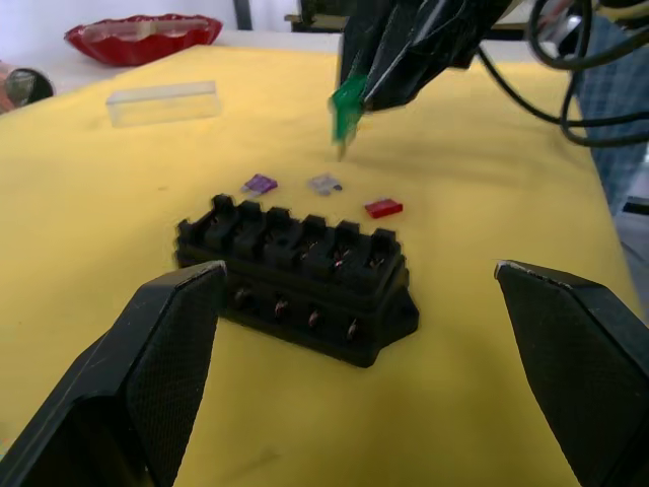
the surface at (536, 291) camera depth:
8.0cm
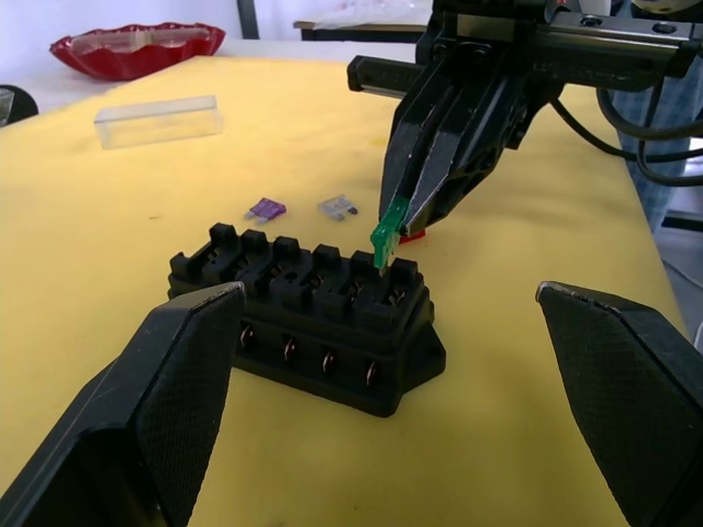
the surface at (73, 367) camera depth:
15.4cm
